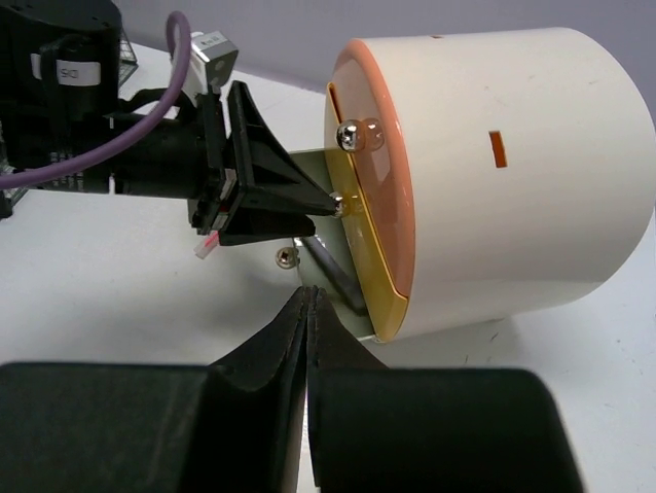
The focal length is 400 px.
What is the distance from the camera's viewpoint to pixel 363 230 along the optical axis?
1.000ft

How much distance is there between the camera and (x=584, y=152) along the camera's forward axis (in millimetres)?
237

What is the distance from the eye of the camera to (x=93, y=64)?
20.8cm

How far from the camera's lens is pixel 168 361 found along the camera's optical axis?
0.403m

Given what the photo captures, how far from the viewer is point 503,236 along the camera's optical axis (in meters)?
0.240

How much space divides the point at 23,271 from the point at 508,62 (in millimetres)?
528

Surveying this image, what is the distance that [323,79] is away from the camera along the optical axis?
63.3cm

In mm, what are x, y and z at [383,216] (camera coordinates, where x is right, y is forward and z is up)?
(36, 264, 19)

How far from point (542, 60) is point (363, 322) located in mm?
232

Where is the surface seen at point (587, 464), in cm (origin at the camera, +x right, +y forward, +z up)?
(23.4, 35.6, -19.7)

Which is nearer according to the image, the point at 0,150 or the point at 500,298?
the point at 0,150

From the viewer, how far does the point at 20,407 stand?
0.104 ft

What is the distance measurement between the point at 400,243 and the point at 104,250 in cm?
38.6

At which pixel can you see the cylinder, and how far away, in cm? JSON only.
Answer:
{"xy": [513, 175], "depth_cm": 23.3}

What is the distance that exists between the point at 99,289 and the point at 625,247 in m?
0.490

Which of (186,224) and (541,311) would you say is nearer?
(541,311)

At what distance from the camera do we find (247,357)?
84mm

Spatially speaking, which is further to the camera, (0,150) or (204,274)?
(204,274)
